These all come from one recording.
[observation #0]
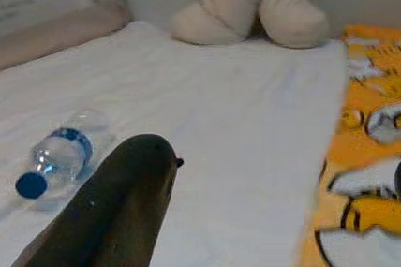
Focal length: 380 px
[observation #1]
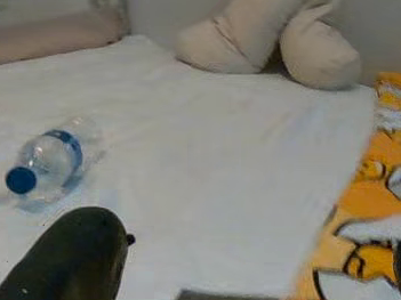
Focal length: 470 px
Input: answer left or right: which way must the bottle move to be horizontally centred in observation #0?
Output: right
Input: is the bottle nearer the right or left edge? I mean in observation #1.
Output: left
